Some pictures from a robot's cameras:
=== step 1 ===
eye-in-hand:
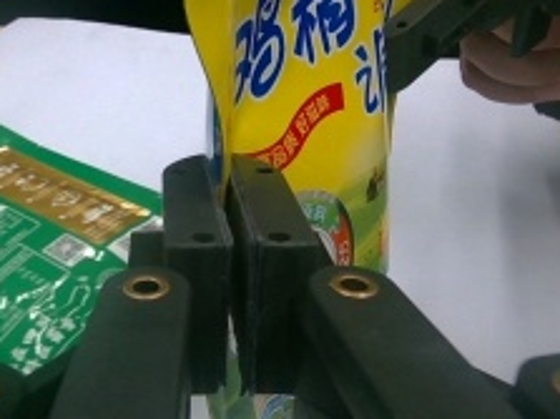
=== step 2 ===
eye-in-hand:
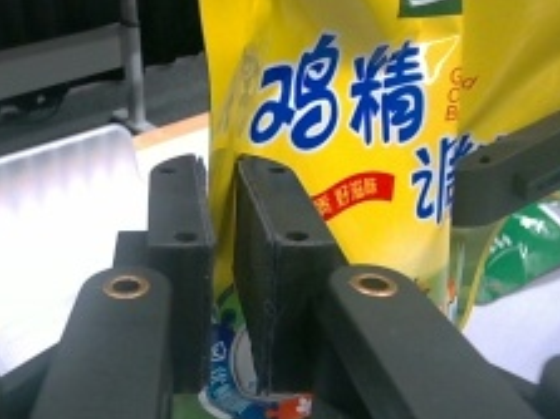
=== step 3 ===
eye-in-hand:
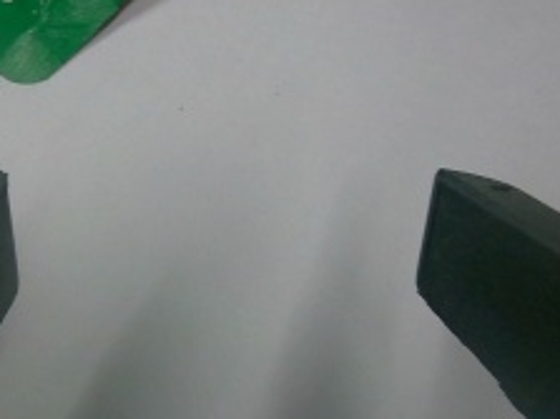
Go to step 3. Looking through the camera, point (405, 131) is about 16.9 centimeters away.
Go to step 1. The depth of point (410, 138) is 40.7 centimeters.
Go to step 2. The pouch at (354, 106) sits 12.7 centimeters from the camera.
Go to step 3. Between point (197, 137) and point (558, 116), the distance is 10.9 centimeters.
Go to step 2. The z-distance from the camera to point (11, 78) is 166.6 centimeters.
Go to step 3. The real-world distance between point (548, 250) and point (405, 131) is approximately 9.2 centimeters.
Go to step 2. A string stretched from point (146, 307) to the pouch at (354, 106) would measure 7.5 centimeters.
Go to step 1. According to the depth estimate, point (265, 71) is 11.7 centimeters from the camera.
